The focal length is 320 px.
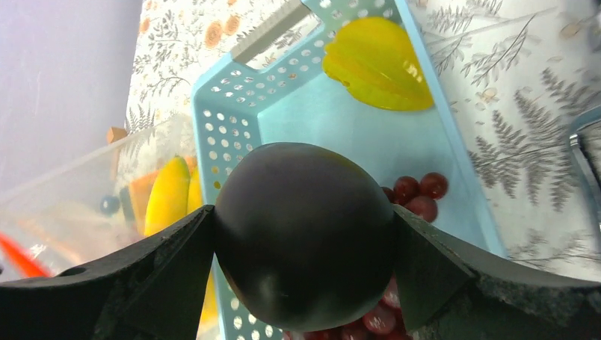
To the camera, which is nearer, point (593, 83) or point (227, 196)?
point (227, 196)

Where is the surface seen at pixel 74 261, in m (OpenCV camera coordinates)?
(-0.134, 0.054, 0.190)

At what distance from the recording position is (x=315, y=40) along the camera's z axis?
0.901 ft

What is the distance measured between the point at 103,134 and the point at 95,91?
0.277ft

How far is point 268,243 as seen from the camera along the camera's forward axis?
4.18 inches

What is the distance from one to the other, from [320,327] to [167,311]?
5.2cm

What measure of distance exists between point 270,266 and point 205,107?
0.246m

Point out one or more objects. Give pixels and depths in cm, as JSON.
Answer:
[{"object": "basket", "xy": [230, 102], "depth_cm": 33.4}]

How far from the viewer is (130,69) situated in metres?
0.622

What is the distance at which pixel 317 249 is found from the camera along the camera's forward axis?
0.104 m

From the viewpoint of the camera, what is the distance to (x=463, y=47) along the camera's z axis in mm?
242

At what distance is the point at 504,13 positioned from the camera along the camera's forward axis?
22.8 cm

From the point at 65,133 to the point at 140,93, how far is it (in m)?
0.177

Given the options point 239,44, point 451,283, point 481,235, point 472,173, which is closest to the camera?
point 451,283

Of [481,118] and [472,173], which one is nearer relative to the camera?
[472,173]

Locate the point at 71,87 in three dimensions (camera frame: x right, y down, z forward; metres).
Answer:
(-0.430, -0.155, 0.608)

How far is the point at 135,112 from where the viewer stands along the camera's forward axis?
22.65 inches

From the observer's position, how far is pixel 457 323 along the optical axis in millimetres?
80
